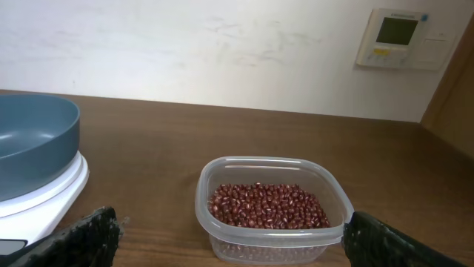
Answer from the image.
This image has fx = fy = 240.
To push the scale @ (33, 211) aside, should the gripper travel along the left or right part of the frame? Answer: left
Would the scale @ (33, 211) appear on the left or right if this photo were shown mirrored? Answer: right
